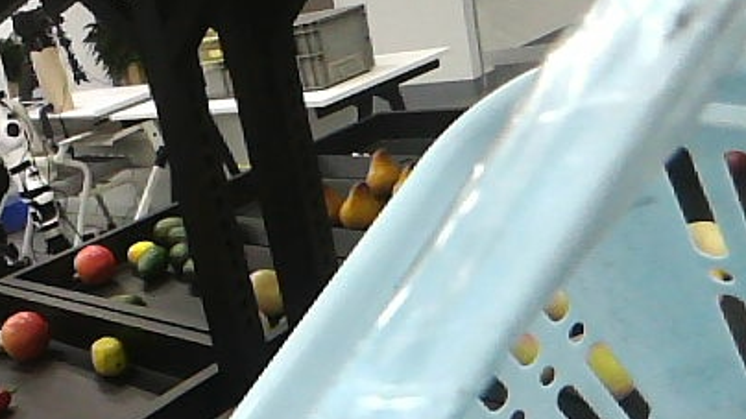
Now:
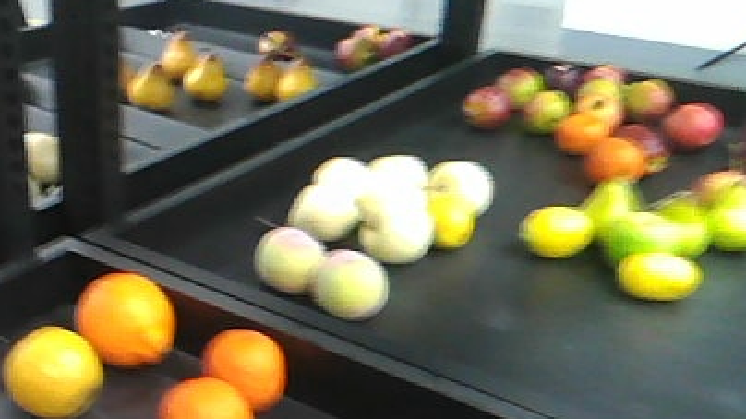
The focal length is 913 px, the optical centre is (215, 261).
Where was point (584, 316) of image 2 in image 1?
out of view
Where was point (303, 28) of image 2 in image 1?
hidden
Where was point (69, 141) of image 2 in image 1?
[285, 271]
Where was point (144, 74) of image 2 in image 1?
[349, 196]
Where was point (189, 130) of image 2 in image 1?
hidden
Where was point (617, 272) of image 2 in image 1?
out of view
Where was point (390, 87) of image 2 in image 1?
hidden
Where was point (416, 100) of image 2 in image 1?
hidden
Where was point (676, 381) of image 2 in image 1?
out of view
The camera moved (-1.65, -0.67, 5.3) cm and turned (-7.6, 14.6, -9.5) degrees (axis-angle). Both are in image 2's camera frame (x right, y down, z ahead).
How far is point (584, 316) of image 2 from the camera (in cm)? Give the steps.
Same point in image 1: out of view, so can't triangulate
Depth by eye ≈ 100.8 cm
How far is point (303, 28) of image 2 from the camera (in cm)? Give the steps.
Same point in image 1: hidden, so can't triangulate
Depth by eye ≈ 201.1 cm
